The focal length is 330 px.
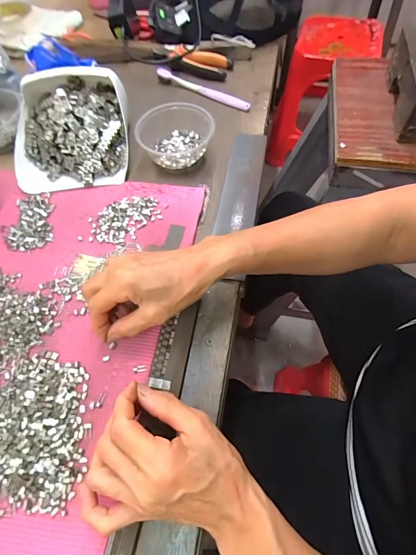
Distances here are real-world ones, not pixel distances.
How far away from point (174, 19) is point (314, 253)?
584mm

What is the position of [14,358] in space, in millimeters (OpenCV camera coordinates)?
(-195, 81, 342)

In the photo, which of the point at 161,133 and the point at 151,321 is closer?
the point at 151,321

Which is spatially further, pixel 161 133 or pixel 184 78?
pixel 184 78

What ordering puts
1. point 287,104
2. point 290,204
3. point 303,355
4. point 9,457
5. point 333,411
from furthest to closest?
point 287,104, point 303,355, point 290,204, point 333,411, point 9,457

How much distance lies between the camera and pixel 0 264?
397mm

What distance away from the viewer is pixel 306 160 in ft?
2.81

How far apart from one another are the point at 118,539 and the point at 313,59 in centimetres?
126.8

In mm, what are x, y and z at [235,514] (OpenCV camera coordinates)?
(20, 170, 247)

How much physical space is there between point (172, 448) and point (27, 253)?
29.5 centimetres

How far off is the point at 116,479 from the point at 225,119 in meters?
0.49

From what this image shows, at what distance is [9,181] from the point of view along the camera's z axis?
462 mm

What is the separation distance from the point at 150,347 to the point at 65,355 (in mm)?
87

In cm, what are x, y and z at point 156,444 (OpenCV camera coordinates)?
(-3.6, 11.8, 24.2)

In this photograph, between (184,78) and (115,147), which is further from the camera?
(184,78)

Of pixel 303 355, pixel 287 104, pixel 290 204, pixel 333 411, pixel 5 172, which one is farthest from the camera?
pixel 287 104

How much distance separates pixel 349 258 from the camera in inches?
13.28

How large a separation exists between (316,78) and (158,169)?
903 mm

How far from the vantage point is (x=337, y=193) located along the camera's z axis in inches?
22.48

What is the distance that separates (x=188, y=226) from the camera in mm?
408

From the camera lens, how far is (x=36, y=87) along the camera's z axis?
1.566 ft

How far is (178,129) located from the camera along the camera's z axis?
0.48m

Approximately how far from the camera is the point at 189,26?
1.959ft
